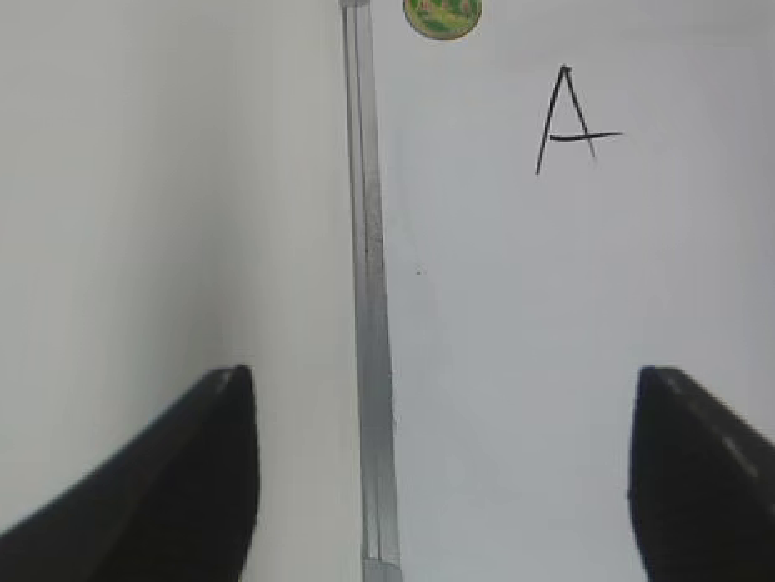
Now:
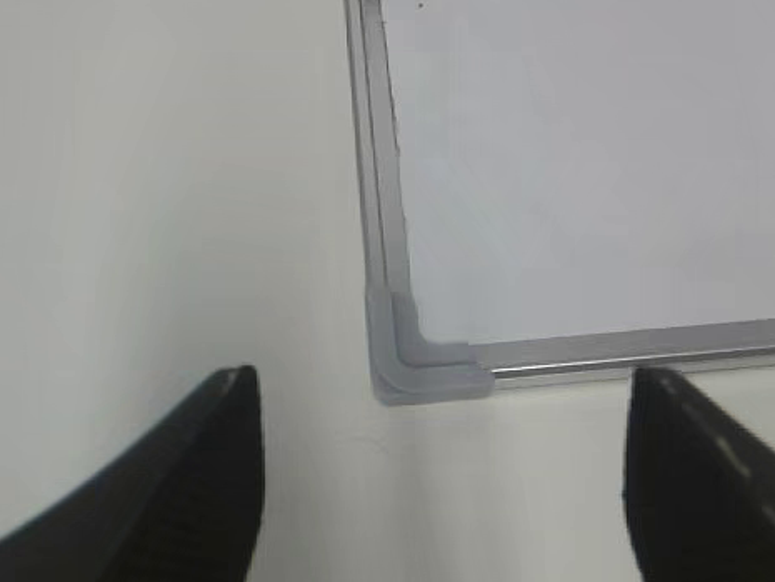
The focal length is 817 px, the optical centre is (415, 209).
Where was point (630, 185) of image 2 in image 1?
[580, 465]
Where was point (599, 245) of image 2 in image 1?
[551, 523]
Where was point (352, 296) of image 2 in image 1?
[353, 563]
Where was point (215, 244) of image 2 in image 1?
hidden
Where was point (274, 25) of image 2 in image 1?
[293, 289]
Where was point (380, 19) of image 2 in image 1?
[384, 287]
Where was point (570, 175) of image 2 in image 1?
[533, 454]
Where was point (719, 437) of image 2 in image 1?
on the gripper
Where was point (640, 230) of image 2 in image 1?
[585, 509]
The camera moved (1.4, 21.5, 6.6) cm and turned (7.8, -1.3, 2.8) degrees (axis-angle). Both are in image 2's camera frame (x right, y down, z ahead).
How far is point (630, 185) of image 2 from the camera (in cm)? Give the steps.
Same point in image 1: (580, 465)
Lens distortion: small
Corrected for the turn = (580, 465) rotated by (-7.8, 1.3, -2.8) degrees = (625, 586)
Shift in y = 586 - 185 = 401 px
Pixels from centre = 586 - 209 = 377 px
Depth = (focal length * move down - pixels from centre * move ahead) / shift = (817 * 21.5 - 377 * 6.6) / 401 = (17565.5 - 2488.2) / 401 = 15077.3 / 401 = 37.6 cm
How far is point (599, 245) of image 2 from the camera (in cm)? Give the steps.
Same point in image 1: (551, 523)
Lens distortion: small
Corrected for the turn = (551, 523) rotated by (-7.8, 1.3, -2.8) degrees = (599, 652)
Shift in y = 652 - 245 = 407 px
Pixels from centre = 652 - 209 = 443 px
Depth = (focal length * move down - pixels from centre * move ahead) / shift = (817 * 21.5 - 443 * 6.6) / 407 = (17565.5 - 2923.8) / 407 = 14641.7 / 407 = 36.0 cm
